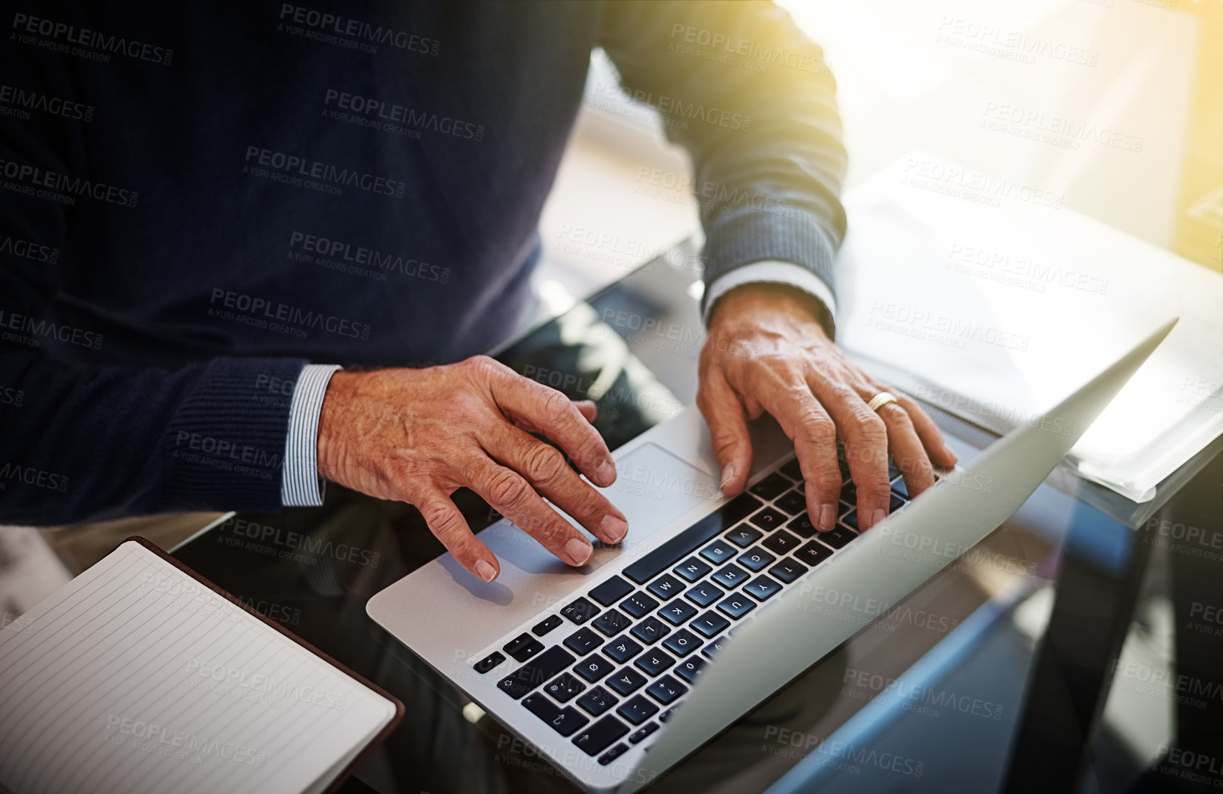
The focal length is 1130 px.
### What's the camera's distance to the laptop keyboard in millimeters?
495 millimetres.

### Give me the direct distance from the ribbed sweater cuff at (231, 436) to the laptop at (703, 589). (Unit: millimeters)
237 millimetres.

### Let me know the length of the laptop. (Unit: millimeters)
354 millimetres.

